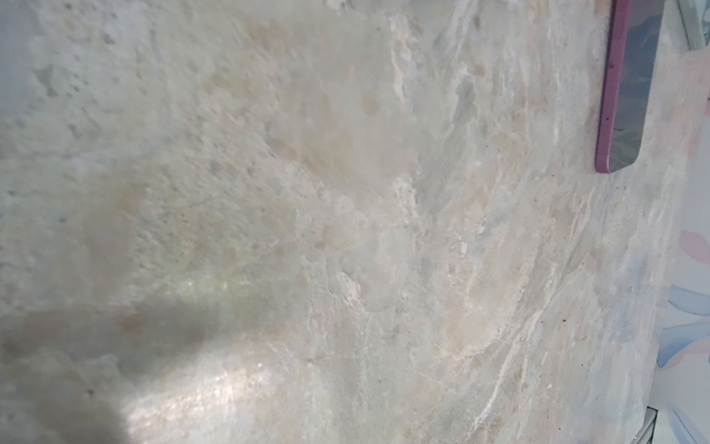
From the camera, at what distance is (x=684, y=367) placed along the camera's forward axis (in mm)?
623

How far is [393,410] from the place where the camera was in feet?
0.559

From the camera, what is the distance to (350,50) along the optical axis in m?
0.132

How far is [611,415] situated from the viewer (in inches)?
17.94

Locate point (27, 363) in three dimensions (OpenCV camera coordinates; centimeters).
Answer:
(-7.0, 2.8, 7.4)

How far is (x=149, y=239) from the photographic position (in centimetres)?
9.1

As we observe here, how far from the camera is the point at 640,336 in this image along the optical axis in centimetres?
49.5

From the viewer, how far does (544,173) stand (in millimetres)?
248

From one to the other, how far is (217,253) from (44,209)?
0.134 feet

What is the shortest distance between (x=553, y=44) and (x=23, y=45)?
0.237m

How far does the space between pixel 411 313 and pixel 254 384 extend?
78mm

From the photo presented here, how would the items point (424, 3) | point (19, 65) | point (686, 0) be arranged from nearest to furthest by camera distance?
point (19, 65) < point (424, 3) < point (686, 0)

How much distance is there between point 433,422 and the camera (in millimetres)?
196

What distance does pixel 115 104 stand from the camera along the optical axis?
0.083m

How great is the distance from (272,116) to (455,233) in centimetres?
10.7

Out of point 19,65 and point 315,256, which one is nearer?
point 19,65

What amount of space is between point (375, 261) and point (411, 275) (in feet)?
0.081

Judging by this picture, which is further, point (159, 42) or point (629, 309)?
point (629, 309)

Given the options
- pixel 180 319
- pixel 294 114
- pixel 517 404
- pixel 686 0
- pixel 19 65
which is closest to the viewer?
pixel 19 65

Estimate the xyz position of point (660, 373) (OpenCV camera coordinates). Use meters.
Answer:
(0.441, 0.212, 0.642)

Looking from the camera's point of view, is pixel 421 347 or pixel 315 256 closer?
pixel 315 256

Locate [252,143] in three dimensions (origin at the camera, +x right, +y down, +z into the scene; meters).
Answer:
(-0.029, -0.020, 0.109)

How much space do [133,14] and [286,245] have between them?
67 millimetres
